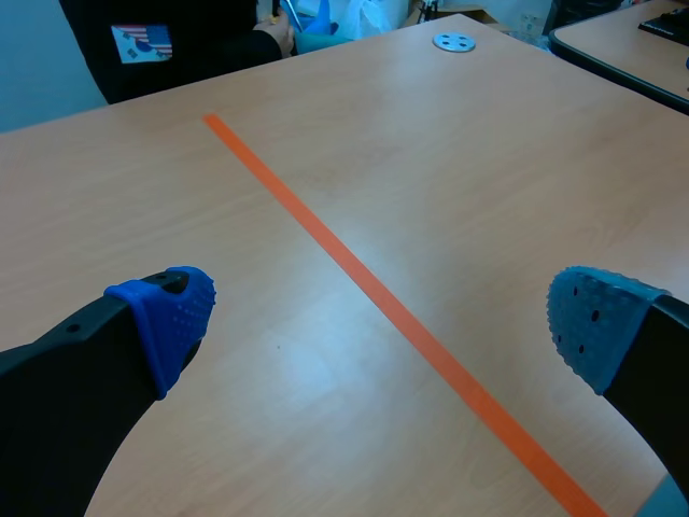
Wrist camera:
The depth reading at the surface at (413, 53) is 67.7 cm.
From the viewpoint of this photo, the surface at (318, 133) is 52.5 cm away.
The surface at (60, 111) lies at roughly 93.3 cm from the camera.
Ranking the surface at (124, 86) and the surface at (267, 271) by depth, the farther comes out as the surface at (124, 86).
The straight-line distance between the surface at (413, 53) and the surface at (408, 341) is 52.5 cm.
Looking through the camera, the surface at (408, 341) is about 34.6 cm away.
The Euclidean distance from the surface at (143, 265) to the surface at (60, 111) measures 79.5 cm.
